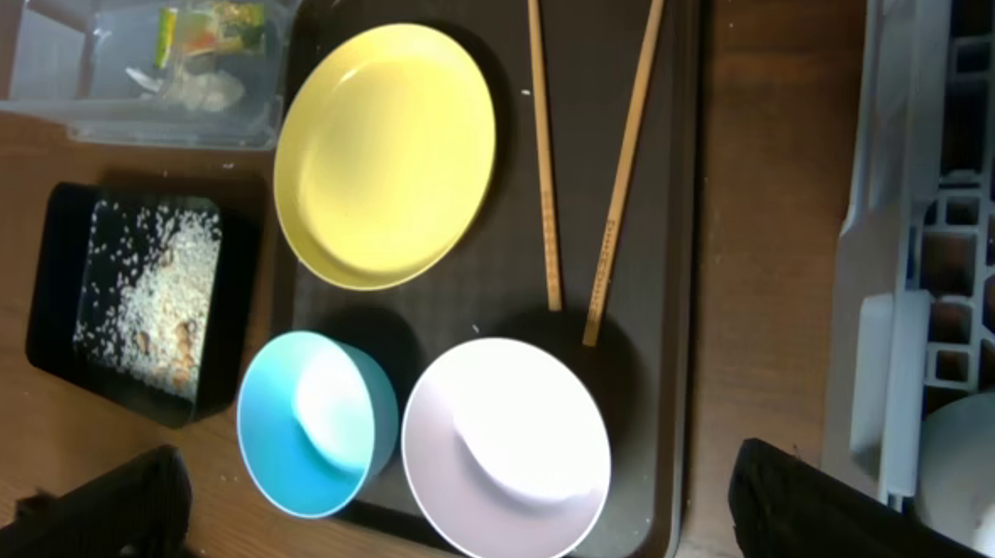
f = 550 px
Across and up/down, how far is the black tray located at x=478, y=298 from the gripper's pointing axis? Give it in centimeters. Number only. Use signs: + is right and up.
[+1.7, -8.0]
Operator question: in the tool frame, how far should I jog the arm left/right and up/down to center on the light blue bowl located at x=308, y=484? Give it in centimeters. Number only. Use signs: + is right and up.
[-9.9, -21.1]
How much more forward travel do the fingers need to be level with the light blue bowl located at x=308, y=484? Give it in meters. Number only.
0.218
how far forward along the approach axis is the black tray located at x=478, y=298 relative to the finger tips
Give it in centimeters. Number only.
24.7
